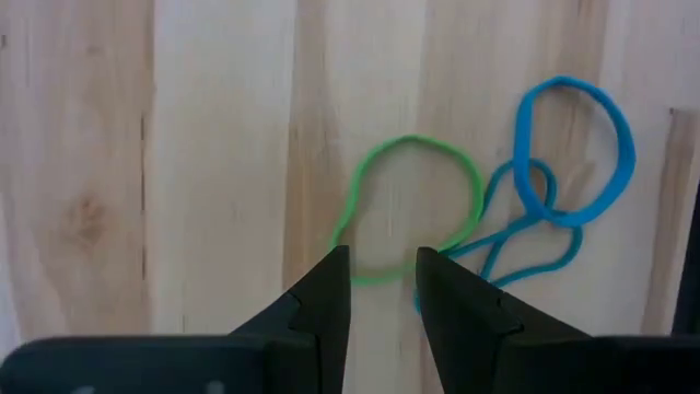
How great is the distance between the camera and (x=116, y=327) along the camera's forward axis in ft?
0.39

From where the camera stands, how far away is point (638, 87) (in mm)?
147

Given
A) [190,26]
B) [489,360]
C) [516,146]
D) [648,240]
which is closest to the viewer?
[489,360]

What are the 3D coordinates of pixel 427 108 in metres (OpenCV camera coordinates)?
(0.027, -0.034, 0.130)

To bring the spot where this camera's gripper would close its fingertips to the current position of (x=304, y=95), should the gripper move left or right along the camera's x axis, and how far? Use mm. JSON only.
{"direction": "left", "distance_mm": 27}

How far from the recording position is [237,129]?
0.12m

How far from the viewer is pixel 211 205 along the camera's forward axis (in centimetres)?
12.0

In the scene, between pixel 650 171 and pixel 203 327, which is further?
pixel 650 171

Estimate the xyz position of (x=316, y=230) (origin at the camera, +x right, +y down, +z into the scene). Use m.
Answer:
(-0.013, 0.011, 0.128)

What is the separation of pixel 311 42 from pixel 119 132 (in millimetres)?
68

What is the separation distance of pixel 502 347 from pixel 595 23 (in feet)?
0.47

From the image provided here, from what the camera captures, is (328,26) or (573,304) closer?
(328,26)

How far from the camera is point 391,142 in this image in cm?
12.9

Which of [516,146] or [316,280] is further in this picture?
[516,146]

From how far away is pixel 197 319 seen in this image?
0.12 meters

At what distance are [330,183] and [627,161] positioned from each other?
0.13 m

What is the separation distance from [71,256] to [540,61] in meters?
0.18

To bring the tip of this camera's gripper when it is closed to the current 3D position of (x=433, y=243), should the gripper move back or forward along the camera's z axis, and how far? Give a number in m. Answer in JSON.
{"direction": "forward", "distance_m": 0.028}

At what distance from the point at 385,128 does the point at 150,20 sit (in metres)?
0.08

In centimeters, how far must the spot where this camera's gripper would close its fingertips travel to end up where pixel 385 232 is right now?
2.5

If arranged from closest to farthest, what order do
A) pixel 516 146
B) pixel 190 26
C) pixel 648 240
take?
pixel 190 26 → pixel 516 146 → pixel 648 240

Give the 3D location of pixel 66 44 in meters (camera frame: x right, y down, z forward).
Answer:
(-0.086, -0.047, 0.105)

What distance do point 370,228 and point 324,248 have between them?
1.9cm

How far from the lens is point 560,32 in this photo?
0.14 meters

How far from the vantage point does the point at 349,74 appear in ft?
0.40

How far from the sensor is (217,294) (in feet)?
0.41

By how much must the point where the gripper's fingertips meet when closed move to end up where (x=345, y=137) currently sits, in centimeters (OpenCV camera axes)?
(-1.3, -4.1, 1.6)
